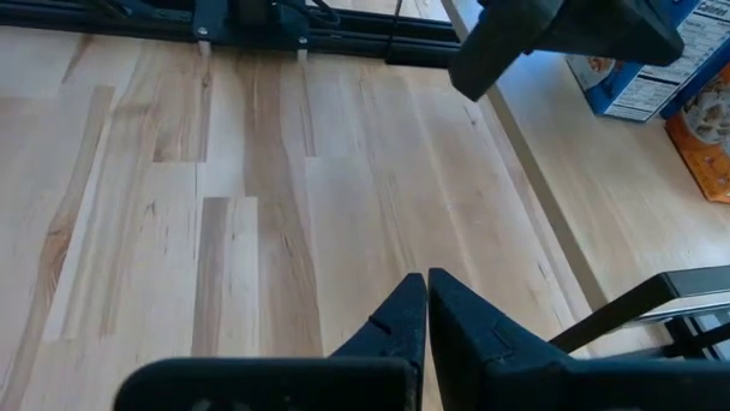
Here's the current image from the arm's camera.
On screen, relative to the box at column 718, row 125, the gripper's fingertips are lower.
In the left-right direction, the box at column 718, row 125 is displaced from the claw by 8 inches to the right.
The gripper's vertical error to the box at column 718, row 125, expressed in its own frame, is 1 inch up.
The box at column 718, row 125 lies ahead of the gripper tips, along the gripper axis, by 6 inches.
